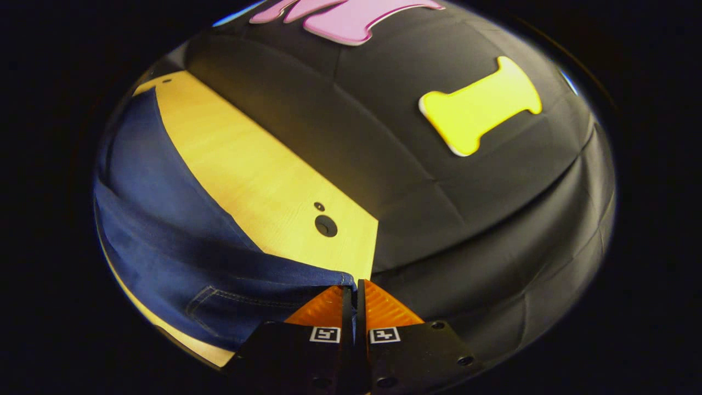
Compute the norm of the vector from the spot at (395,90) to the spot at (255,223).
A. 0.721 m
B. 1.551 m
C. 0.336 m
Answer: C
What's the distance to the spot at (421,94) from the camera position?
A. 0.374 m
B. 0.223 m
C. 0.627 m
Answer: B
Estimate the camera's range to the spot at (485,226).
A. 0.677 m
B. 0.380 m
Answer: B
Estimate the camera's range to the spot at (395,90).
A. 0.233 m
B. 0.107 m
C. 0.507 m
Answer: A
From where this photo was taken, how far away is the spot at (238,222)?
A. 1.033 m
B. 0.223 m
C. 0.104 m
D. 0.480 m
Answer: B
